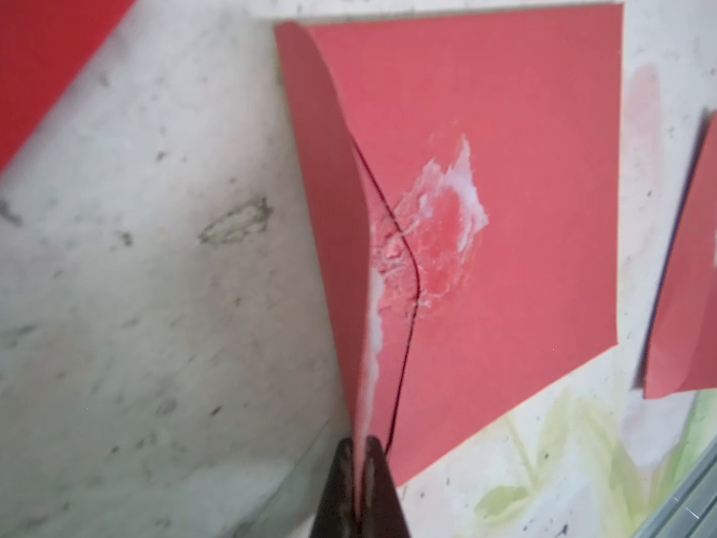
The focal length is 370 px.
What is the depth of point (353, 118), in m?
0.082
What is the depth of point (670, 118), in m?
0.137
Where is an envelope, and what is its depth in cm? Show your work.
Location: (456, 117)
Endpoints: (448, 16), (472, 434)
Apparent span = √((472 − 448)² + (434 − 16)²) = 419 px
Physical span ≈ 11.0 cm
Depth = focal length × physical span / apparent span = 370 × 11.0 / 419 = 9.7 cm
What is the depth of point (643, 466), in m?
0.172
